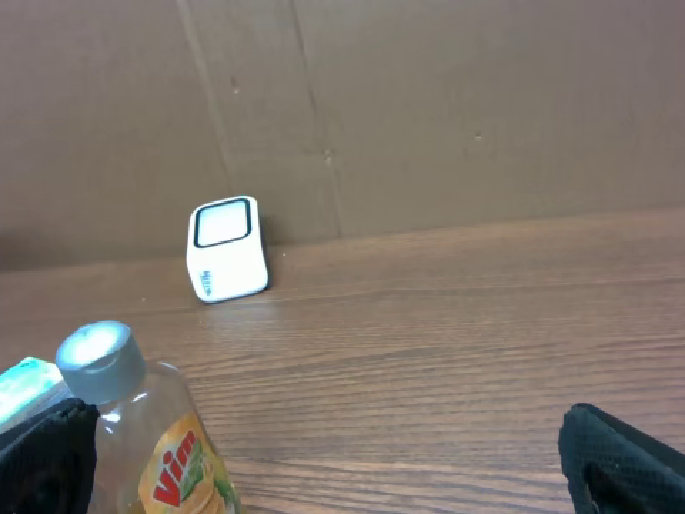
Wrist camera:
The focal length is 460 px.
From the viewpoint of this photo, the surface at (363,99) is 56.7 cm away.
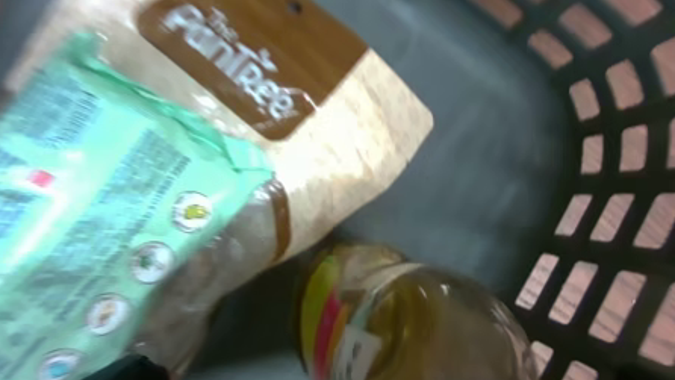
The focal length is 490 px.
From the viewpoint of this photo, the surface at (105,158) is 15.8 cm away.
